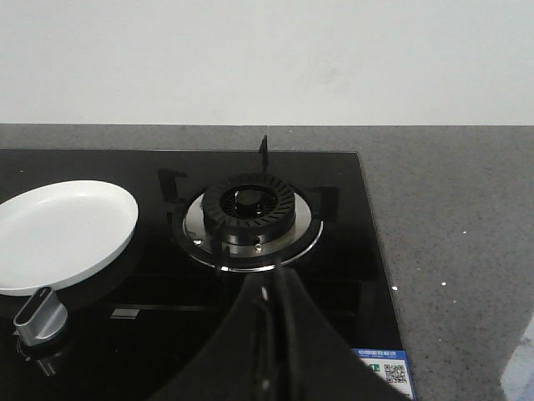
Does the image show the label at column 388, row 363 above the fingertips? no
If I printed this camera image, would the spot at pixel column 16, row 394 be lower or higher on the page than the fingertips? lower
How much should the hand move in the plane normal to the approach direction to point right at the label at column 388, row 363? right by 96 millimeters, then down by 178 millimeters
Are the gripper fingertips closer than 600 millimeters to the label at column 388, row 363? yes
